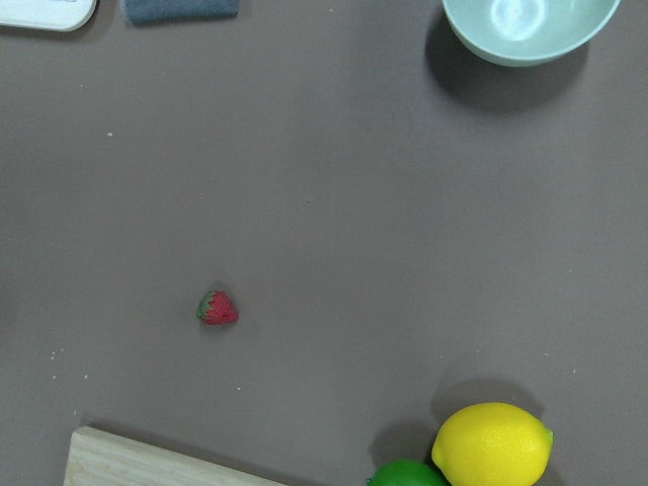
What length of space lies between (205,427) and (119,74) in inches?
14.45

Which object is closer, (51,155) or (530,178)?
(530,178)

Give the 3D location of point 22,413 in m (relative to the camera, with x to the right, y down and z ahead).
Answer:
(-0.318, 0.181, 0.490)

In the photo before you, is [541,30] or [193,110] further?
[193,110]

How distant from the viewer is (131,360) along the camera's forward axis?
1.535 ft

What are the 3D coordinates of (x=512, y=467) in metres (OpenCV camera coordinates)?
(0.136, 0.164, 0.339)

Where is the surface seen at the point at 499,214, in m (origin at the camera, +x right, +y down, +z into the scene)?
(0.151, -0.024, 0.405)

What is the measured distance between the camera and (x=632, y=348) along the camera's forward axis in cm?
38.0

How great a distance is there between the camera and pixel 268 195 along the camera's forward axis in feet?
1.467

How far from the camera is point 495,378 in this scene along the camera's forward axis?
39.9cm

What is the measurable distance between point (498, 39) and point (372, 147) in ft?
0.459

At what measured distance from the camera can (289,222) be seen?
1.451ft

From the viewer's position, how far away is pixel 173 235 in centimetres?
46.5

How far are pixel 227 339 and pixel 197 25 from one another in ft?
1.028

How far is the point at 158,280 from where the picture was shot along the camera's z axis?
46.6 centimetres

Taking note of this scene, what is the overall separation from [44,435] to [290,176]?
371 mm

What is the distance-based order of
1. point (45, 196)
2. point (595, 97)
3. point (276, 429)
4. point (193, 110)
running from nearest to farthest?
point (595, 97)
point (276, 429)
point (193, 110)
point (45, 196)

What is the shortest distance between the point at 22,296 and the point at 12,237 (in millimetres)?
65

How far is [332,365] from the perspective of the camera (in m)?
0.428

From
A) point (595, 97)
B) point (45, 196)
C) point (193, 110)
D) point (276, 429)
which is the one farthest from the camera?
point (45, 196)

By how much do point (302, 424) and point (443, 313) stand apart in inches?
6.50

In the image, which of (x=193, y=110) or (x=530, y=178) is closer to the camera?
(x=530, y=178)

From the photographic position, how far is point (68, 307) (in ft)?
1.591
